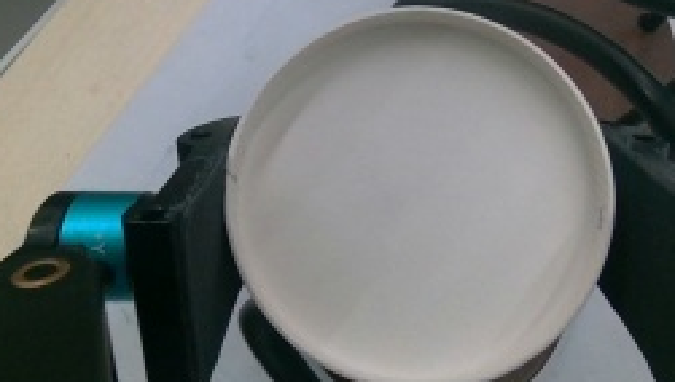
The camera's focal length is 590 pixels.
Is it pixel (375, 4) or pixel (482, 351) that's closer to the camera? pixel (482, 351)
Looking at this photo, what's the depth of pixel (375, 273)? 3.2 inches
What's the distance from my viewpoint to pixel (393, 248)? 3.2 inches
Find out if pixel (337, 262) is farther than 1 inch from the camera
(Y/N) Y
Which is the more faraway one, pixel (63, 100) or pixel (455, 4)? pixel (63, 100)
What distance is there between pixel (63, 100) and pixel (375, 273)? 9.8 inches
